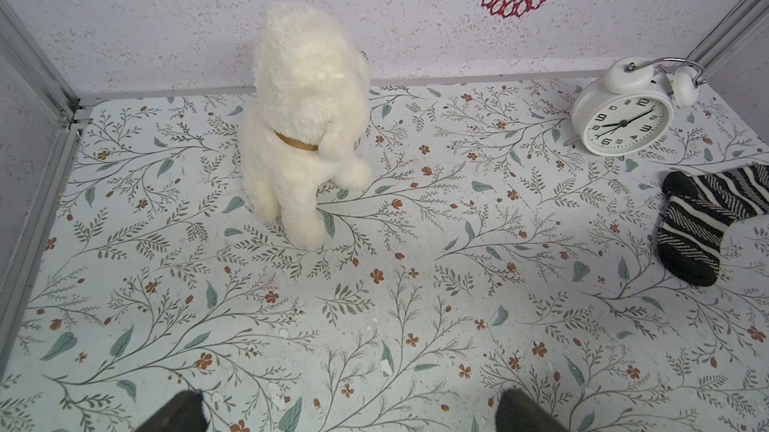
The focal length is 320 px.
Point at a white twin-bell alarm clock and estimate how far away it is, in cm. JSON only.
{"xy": [622, 112], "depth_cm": 43.8}
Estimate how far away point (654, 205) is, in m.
0.46
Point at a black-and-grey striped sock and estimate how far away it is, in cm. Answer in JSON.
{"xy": [710, 201], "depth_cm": 46.3}
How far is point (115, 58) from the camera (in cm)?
47.7
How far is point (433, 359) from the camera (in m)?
0.34
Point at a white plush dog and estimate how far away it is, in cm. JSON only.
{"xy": [305, 124], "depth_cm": 27.5}
